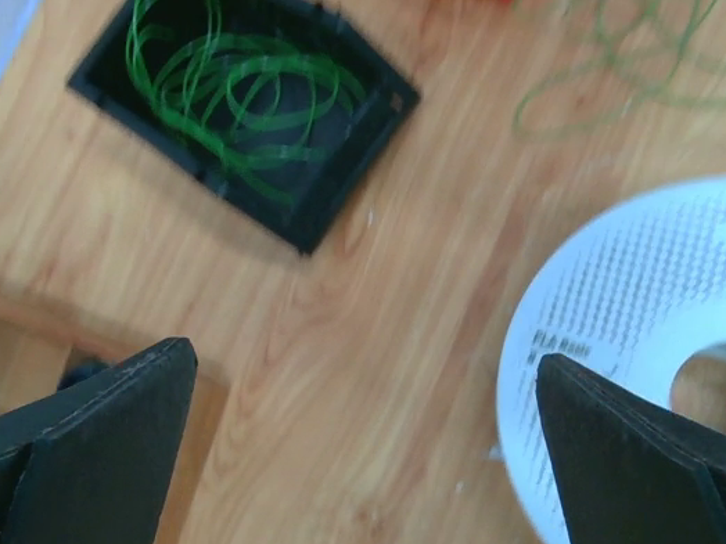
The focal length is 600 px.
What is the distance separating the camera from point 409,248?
0.367 meters

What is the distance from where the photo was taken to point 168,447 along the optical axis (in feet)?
0.435

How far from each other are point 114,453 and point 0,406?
387 mm

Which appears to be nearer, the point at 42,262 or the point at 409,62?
the point at 409,62

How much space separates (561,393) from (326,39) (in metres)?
0.281

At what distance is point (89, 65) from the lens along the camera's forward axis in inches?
14.41

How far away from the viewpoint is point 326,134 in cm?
39.2

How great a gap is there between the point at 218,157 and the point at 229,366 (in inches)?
5.30

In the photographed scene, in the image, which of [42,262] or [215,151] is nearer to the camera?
[215,151]

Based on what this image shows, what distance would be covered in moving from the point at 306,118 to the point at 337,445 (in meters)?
0.212

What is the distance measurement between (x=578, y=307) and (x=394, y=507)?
0.157 meters

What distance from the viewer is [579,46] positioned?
1.197 feet

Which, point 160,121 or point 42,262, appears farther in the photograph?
point 42,262

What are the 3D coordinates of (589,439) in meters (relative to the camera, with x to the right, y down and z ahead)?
(0.043, 0.032, 0.111)

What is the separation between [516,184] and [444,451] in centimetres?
16.2

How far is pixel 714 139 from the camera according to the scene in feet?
1.088

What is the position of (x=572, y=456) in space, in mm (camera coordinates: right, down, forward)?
(43, 37, 120)

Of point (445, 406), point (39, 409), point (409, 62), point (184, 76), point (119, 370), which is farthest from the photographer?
point (184, 76)

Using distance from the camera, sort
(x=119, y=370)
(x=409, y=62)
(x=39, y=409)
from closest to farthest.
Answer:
1. (x=39, y=409)
2. (x=119, y=370)
3. (x=409, y=62)

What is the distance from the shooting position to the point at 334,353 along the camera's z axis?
36.5cm

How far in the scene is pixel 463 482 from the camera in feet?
1.078

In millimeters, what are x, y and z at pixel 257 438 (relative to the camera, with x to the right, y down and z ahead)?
(-66, 103, 367)

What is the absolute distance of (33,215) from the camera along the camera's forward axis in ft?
1.492
